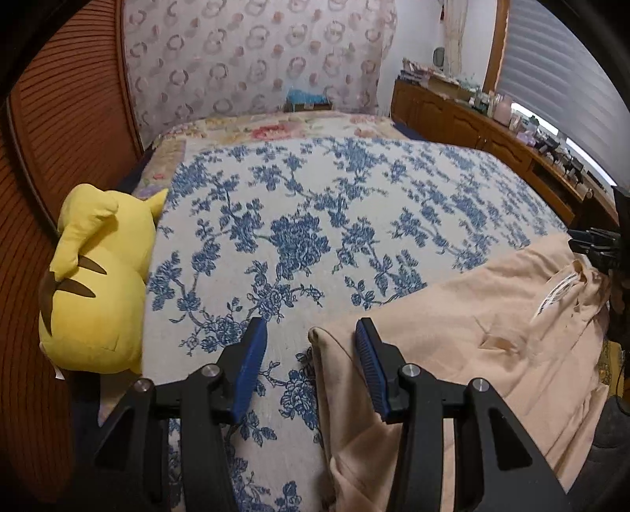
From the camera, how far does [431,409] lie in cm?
5.6

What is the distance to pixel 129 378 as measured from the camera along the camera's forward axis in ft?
0.994

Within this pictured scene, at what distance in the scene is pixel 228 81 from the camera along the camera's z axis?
4.700 feet

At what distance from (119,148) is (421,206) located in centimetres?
108.0

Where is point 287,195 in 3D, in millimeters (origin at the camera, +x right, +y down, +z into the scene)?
(-26, -67, 239)

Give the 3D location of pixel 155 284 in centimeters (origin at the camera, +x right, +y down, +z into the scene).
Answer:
(-12.4, 1.8, 16.1)

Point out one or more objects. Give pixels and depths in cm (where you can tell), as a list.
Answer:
- peach-coloured garment (473, 346): 13.1 cm
- yellow plush toy (98, 276)
- wooden panel (58, 138)

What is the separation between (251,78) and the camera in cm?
147.3

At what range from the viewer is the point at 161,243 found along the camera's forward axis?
7.41 inches

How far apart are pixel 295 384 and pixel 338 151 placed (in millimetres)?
298

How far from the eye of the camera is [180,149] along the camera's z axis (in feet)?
2.774

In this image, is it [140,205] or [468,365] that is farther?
[140,205]

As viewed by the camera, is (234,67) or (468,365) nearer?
(468,365)

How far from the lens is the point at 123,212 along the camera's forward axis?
1.199 feet

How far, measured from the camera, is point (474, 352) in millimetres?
128

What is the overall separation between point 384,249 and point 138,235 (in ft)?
1.488

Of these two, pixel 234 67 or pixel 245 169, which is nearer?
pixel 245 169

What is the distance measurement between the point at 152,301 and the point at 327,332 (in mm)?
131
